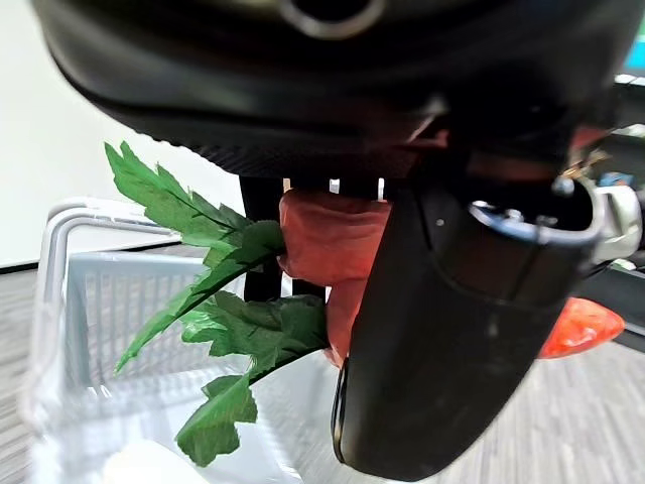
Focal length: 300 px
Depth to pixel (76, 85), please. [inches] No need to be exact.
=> 2 inches
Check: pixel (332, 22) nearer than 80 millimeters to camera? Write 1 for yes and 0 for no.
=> 1
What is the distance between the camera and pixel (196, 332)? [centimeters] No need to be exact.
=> 12 centimeters
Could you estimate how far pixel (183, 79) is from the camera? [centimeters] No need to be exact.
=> 5 centimeters
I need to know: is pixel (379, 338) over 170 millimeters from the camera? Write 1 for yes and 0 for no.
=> 0
